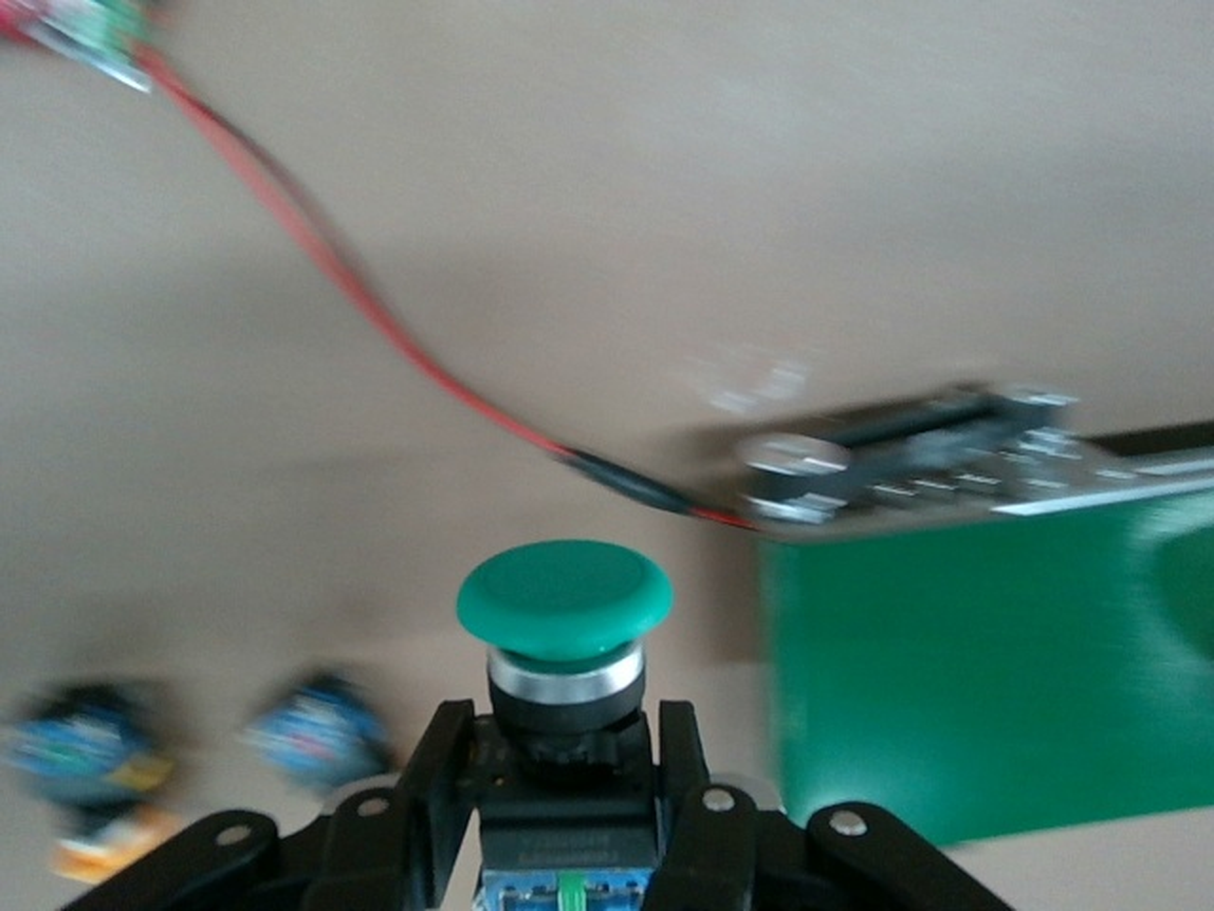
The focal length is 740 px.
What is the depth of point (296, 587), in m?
0.31
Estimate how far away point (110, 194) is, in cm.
24.5
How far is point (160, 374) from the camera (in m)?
0.27
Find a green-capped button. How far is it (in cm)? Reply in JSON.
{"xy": [551, 598], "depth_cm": 13.6}
